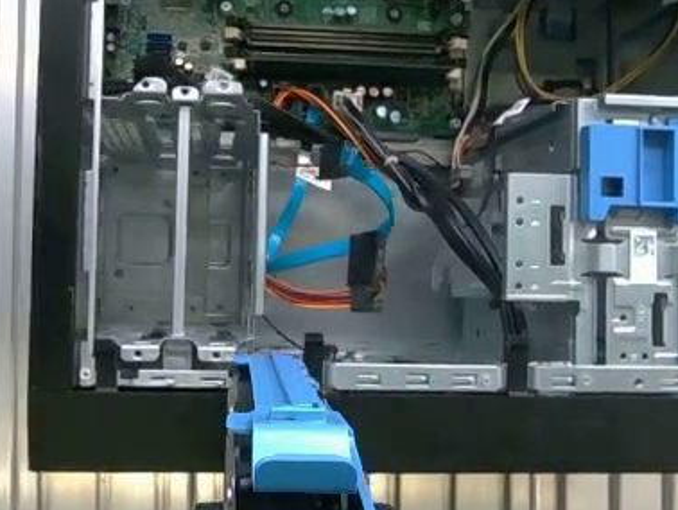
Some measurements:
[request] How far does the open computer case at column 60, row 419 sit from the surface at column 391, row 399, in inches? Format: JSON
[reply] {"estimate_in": 5.7}
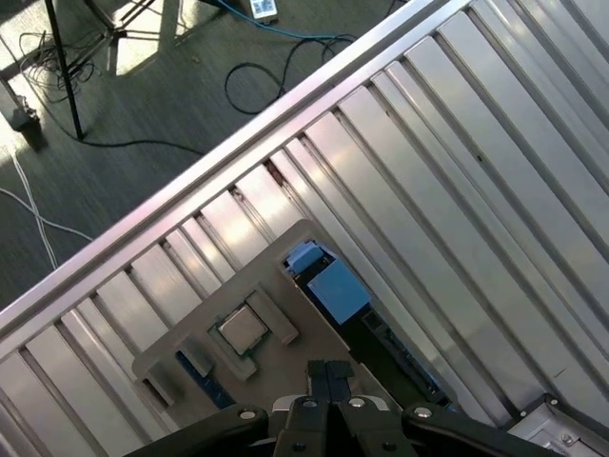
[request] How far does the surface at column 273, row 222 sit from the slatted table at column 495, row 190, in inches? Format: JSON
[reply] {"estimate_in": 8.3}
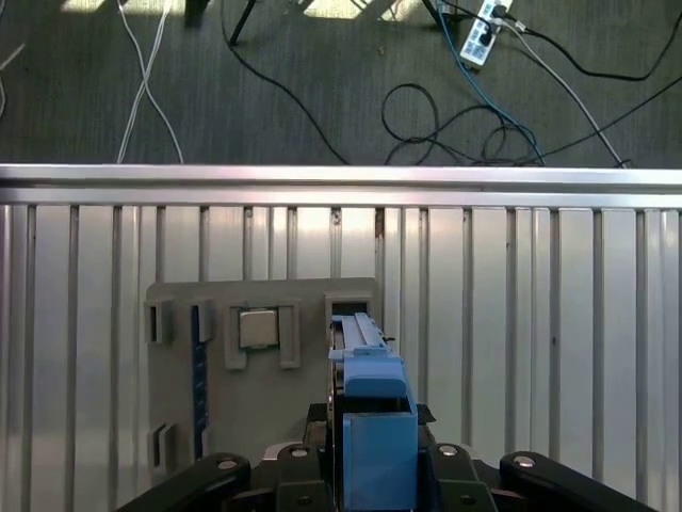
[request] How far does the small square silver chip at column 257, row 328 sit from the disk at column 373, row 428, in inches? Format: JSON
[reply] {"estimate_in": 10.2}
